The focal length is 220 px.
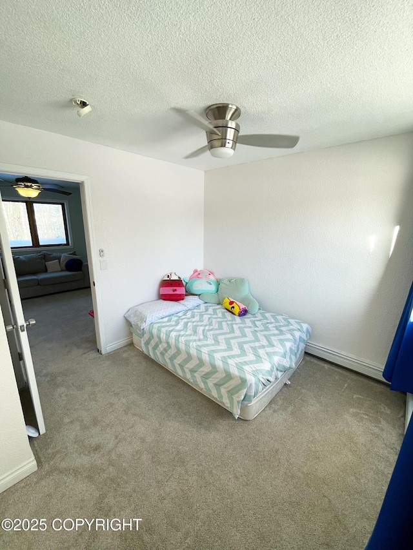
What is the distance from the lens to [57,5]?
88 centimetres

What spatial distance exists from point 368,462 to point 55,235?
7.45 m

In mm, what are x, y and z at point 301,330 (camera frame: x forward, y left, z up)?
(2535, -1076, -632)

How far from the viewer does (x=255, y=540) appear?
1.16 metres

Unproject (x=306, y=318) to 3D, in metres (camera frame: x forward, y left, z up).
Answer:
(2.82, -1.27, -0.56)

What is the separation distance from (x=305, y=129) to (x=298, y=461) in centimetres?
264

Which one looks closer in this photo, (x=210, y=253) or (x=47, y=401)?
(x=47, y=401)

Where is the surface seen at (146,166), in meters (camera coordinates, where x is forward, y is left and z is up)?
(2.89, 0.77, 1.41)

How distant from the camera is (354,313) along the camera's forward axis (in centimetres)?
245

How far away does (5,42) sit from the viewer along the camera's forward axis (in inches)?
41.3

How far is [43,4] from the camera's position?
0.88m

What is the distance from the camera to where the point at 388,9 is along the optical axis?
2.90ft

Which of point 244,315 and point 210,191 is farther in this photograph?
point 210,191

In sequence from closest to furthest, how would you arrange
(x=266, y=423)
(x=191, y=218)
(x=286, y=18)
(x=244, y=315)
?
(x=286, y=18), (x=266, y=423), (x=244, y=315), (x=191, y=218)

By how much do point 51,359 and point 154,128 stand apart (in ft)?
9.27

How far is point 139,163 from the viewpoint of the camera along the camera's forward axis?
2.81 metres

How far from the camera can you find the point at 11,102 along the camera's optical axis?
156 cm

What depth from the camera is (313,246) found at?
265 centimetres

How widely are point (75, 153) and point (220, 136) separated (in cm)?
159

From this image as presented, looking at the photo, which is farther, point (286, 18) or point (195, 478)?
point (195, 478)

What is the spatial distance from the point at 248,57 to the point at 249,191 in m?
2.03

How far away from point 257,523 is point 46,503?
122 centimetres

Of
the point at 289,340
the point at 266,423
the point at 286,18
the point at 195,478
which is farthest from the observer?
the point at 289,340
